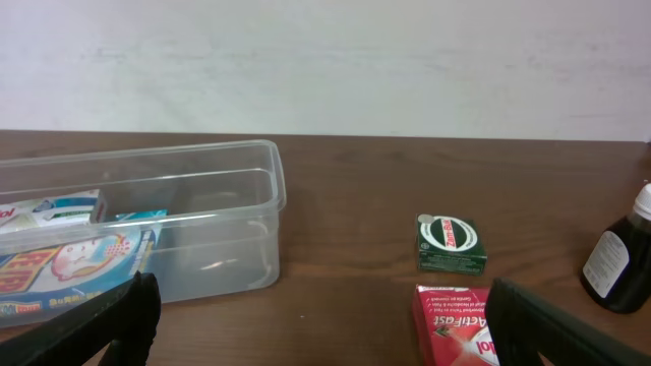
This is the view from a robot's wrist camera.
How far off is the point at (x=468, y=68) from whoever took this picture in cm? 53.6cm
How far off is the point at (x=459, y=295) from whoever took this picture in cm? 25.6cm
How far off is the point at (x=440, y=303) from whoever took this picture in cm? 24.8cm
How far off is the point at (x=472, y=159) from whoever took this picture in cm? 53.0cm
